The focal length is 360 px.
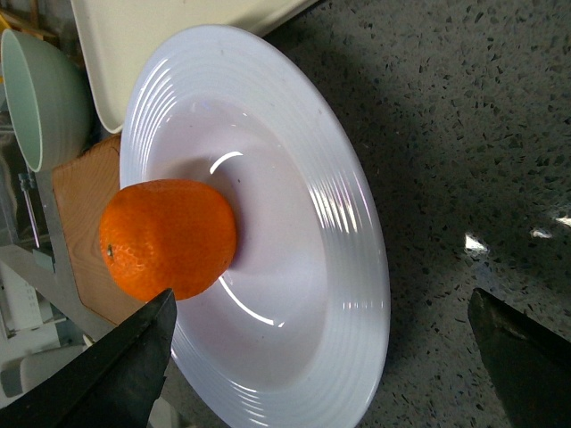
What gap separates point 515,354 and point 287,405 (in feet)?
0.392

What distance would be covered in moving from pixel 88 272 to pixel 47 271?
408 millimetres

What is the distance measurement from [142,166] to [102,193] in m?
0.159

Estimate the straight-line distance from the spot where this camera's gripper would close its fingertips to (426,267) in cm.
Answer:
6.2

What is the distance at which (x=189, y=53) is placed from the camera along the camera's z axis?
160mm

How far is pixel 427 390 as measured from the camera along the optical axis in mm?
149

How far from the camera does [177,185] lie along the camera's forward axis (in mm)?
194

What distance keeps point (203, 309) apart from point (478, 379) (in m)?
0.161

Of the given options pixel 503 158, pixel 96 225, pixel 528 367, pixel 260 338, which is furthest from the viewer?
pixel 96 225

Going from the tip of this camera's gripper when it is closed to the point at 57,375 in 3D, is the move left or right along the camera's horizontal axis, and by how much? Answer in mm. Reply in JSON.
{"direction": "left", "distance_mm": 51}

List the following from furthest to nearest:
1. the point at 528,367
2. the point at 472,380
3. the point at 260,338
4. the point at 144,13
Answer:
the point at 144,13 → the point at 260,338 → the point at 472,380 → the point at 528,367

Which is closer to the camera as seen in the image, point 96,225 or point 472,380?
point 472,380

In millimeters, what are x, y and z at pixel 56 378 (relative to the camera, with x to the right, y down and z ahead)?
(-43, 30, 66)

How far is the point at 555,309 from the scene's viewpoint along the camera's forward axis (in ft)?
0.360

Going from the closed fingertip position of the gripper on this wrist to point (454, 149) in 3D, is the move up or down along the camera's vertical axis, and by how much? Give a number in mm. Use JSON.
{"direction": "up", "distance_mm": 46}

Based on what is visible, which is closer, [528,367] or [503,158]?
[528,367]

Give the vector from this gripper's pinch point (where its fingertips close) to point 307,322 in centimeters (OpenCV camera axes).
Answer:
(0.3, 3.0, 7.9)

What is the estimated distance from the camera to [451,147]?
0.123 meters

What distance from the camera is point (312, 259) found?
6.85 inches

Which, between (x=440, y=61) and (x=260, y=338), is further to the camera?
(x=260, y=338)

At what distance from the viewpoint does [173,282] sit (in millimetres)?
177

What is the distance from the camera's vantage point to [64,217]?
0.490 m

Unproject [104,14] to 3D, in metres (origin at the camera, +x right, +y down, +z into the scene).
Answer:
(-0.153, -0.172, 0.296)

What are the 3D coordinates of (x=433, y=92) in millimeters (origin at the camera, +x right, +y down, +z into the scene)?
(52, -44, 124)

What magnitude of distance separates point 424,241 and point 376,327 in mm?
41

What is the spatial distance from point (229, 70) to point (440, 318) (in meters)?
0.131

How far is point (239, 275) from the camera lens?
22.0 centimetres
